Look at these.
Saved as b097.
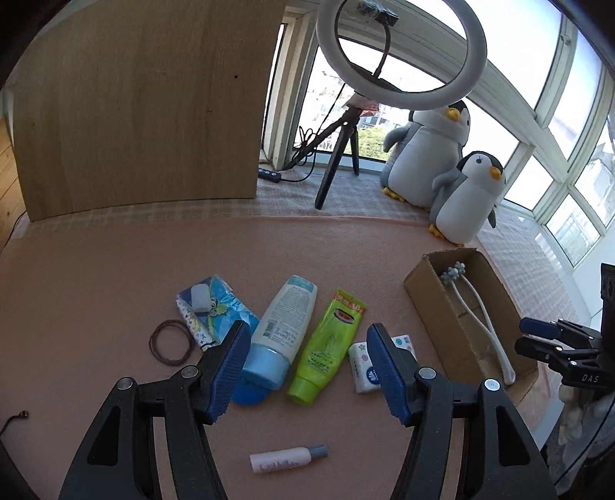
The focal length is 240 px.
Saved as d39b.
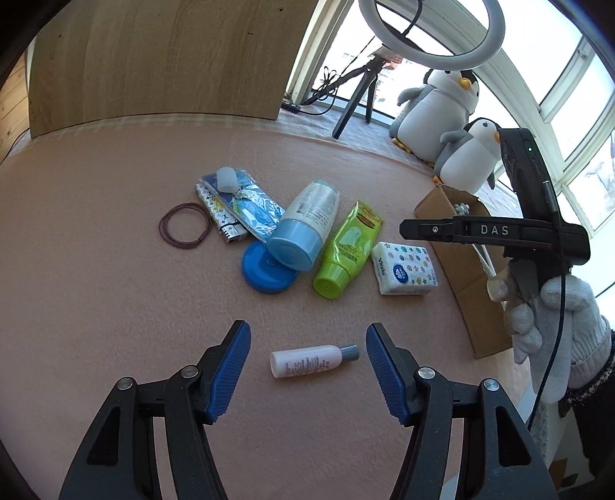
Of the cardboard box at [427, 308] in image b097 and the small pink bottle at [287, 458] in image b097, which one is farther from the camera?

The cardboard box

